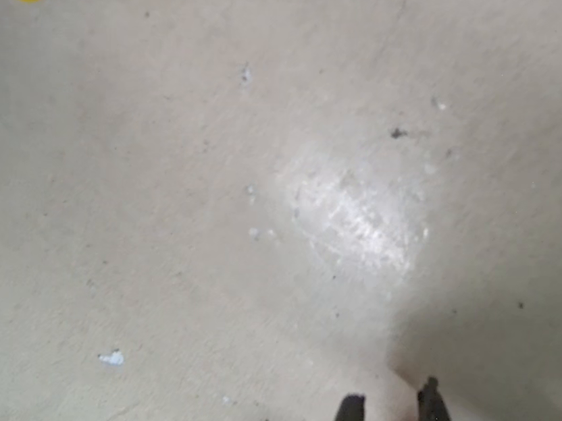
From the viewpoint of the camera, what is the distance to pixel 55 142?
14.5cm

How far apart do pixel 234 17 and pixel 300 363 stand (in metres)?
0.082

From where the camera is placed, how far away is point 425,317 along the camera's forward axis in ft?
0.341

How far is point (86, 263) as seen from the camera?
15.2cm

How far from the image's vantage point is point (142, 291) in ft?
0.473

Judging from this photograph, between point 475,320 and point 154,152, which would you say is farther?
point 154,152

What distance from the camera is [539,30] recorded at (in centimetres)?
7.6

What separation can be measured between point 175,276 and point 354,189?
0.059m

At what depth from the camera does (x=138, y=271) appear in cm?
14.3

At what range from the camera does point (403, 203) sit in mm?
99

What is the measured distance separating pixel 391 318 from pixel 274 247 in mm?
33

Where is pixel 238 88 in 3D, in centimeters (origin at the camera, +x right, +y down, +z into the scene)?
(-0.9, -2.7, 11.1)

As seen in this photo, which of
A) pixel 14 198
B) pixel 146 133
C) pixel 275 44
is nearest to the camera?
pixel 275 44

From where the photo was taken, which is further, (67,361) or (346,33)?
(67,361)

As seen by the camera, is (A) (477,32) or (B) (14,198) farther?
(B) (14,198)

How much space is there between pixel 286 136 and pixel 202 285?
0.047 m

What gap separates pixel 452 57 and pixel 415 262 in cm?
4.4

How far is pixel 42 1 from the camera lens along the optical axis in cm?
13.3

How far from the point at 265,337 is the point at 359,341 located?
2.6 cm

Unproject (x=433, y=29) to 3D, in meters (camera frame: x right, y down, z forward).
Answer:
(0.031, -0.034, 0.086)

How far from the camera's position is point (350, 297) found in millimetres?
112

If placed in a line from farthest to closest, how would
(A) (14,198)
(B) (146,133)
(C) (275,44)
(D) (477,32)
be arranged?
(A) (14,198)
(B) (146,133)
(C) (275,44)
(D) (477,32)

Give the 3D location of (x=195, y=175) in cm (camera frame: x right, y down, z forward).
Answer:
(-2.0, -0.9, 12.4)
